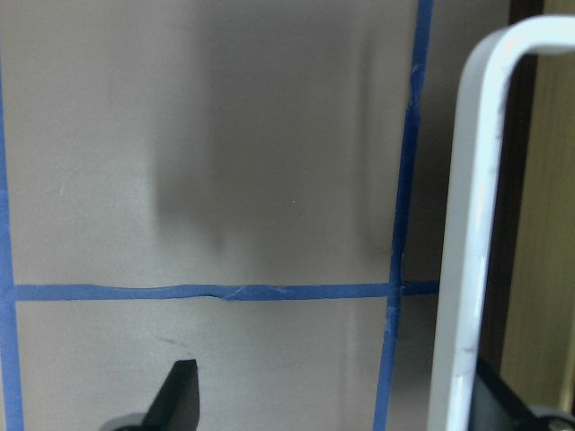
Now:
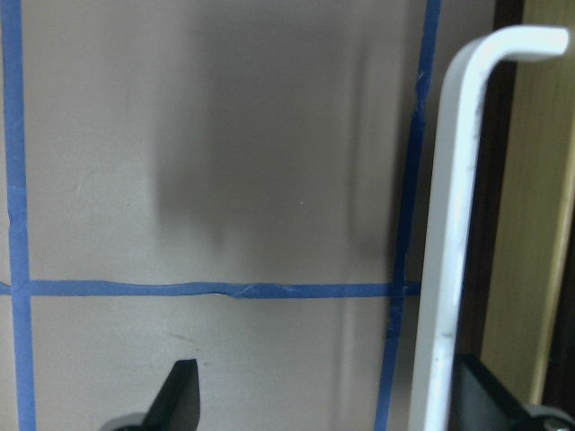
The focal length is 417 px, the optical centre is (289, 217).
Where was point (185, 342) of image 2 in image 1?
[176, 346]
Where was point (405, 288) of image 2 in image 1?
[402, 288]
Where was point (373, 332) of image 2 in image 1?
[370, 333]
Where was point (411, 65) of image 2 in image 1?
[405, 57]
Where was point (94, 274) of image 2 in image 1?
[80, 278]
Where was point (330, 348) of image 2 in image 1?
[325, 351]
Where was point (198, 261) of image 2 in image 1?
[187, 263]
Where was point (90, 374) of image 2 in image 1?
[78, 380]
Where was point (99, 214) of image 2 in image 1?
[84, 216]
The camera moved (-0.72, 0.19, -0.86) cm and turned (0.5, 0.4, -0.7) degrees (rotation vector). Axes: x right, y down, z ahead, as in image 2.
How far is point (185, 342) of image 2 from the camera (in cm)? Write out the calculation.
Same point in image 1: (176, 346)
Lens distortion: small
With the camera's turn undone = (176, 346) rotated by (-0.5, -0.4, 0.7) degrees = (171, 349)
Shift in x = 171 − 185 = -14 px
Pixels from centre = 171 − 289 = -118 px
Depth = (focal length × move right − pixels from centre × move ahead) / shift = (417 × (-0.72) − (-118) × (-0.86)) / (-14) = (-300.24 − 101.48) / (-14) = -401.72 / (-14) = 28.7 cm
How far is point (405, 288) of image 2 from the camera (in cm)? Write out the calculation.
Same point in image 1: (402, 288)
Lens distortion: small
With the camera's turn undone = (402, 288) rotated by (-0.5, -0.4, 0.7) degrees = (398, 293)
Shift in x = 398 − 405 = -7 px, too small to triangulate
Depth ≈ 30.1 cm
